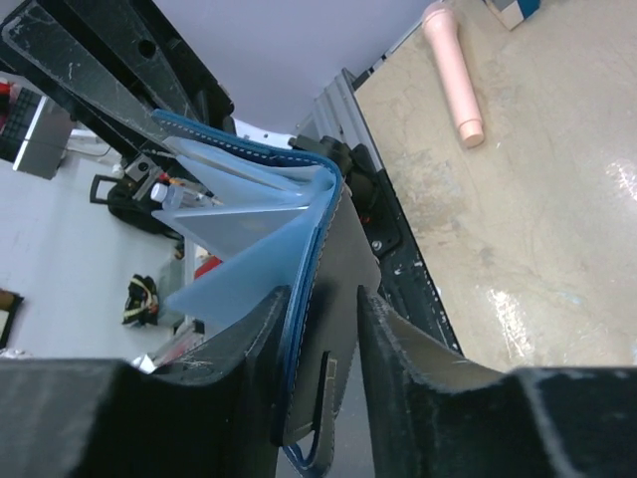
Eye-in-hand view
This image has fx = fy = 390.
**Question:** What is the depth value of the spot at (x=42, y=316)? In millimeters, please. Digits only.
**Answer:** 2178

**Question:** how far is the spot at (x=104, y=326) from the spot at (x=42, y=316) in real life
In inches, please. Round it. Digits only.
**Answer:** 13

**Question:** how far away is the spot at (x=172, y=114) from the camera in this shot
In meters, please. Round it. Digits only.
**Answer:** 0.18

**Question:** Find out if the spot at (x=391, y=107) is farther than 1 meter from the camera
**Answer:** no

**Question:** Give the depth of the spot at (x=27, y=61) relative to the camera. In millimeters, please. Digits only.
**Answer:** 178

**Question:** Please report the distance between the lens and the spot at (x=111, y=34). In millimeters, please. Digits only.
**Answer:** 179

